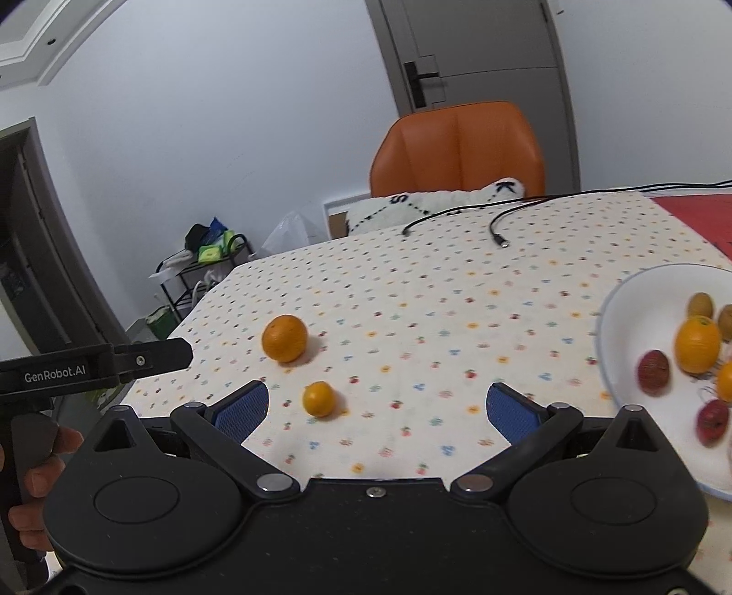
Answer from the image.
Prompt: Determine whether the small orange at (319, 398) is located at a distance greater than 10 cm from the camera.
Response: Yes

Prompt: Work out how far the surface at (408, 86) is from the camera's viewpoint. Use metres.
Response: Approximately 1.395 m.

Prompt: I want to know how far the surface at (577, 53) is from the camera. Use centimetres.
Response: 103.2 cm.

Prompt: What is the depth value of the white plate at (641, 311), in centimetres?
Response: I'd estimate 19.5 cm.

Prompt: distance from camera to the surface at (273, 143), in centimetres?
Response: Roughly 160.5 cm.

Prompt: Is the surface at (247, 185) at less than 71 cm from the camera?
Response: No

